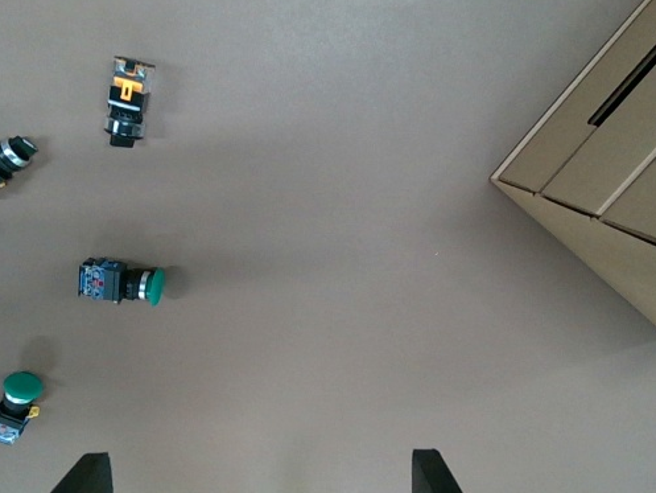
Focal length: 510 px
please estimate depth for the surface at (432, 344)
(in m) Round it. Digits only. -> 0.59
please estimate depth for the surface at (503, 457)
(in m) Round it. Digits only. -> 0.65
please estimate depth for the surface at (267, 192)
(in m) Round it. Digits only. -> 0.51
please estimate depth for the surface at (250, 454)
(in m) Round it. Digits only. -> 0.60
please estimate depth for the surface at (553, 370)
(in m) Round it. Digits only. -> 0.62
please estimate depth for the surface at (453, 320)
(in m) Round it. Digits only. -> 0.58
